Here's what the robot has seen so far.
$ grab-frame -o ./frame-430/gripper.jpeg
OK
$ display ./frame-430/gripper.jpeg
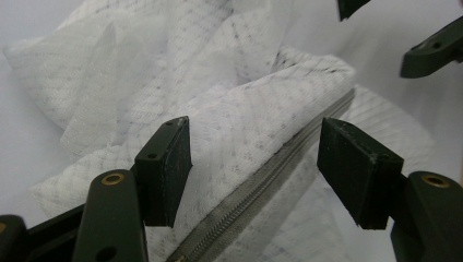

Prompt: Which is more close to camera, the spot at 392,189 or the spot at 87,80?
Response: The spot at 392,189

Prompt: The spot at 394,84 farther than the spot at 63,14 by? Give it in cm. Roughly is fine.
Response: 5 centimeters

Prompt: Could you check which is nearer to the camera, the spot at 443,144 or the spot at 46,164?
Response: The spot at 46,164

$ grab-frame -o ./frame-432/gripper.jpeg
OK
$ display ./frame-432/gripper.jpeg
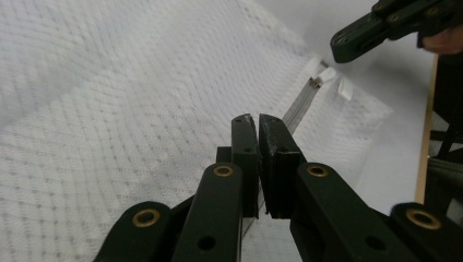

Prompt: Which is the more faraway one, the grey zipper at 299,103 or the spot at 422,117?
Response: The spot at 422,117

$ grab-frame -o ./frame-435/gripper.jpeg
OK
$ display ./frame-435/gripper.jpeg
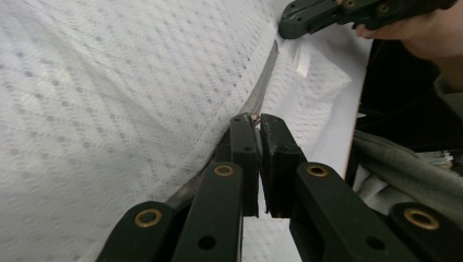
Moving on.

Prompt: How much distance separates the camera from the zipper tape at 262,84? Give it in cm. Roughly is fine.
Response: 17 centimeters

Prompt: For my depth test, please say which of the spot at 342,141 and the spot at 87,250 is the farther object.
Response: The spot at 342,141

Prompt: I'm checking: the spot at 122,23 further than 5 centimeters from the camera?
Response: Yes

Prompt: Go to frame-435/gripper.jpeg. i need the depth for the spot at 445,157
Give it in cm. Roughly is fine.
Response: 35 centimeters

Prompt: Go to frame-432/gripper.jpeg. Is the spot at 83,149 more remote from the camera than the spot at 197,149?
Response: No

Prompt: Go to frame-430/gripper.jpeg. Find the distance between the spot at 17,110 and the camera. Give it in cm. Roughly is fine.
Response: 14 centimeters

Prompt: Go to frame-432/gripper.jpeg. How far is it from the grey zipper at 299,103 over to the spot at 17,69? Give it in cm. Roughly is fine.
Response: 19 centimeters

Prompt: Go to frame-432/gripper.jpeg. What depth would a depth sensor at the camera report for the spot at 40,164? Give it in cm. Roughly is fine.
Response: 12 centimeters

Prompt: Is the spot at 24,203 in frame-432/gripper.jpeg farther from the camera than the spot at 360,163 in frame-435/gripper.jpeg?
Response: No

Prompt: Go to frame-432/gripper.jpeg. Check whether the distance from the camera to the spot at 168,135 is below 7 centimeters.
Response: No

